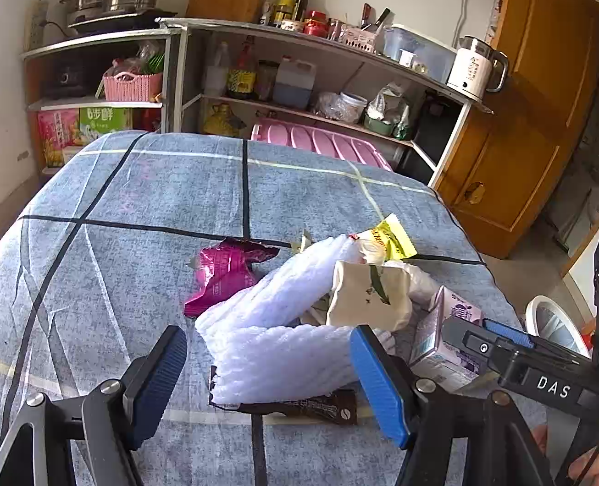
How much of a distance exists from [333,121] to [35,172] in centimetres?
139.5

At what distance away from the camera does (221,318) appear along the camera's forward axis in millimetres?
155

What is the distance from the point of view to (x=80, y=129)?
827 mm

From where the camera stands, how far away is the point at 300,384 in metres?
0.135

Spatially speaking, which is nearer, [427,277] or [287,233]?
[427,277]

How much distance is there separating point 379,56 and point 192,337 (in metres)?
0.905

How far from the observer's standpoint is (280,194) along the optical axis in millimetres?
320

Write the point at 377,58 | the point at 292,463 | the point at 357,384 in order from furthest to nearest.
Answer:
1. the point at 377,58
2. the point at 357,384
3. the point at 292,463

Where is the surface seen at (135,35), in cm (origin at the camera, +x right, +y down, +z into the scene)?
(-48.5, -66.4, 59.1)

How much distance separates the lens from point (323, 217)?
0.310 metres

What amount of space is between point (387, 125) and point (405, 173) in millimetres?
288

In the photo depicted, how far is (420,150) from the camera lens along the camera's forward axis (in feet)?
3.748

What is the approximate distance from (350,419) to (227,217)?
0.686 ft

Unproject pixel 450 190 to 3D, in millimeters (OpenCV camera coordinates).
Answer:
(727, -255, 1196)

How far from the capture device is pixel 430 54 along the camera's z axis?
2.898 ft

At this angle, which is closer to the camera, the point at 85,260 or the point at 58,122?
the point at 85,260

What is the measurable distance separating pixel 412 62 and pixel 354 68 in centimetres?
42.7

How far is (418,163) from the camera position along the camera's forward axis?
1203mm

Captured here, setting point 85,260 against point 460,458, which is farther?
point 85,260

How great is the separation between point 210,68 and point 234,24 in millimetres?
364

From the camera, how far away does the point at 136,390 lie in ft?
0.209

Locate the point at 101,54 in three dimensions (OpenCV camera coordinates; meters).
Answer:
(-0.738, -0.757, 0.703)

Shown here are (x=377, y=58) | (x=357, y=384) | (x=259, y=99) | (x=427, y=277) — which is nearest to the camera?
(x=357, y=384)
